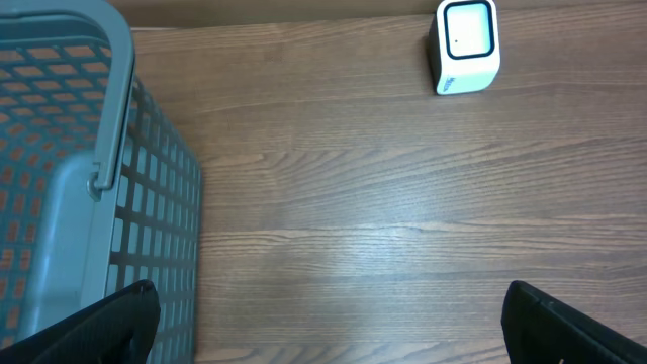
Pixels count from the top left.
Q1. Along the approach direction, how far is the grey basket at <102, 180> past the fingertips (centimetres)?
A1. 13.3 cm.

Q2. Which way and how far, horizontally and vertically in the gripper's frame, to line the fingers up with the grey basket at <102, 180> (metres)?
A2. You'd move 0.155 m to the left and 0.026 m down.

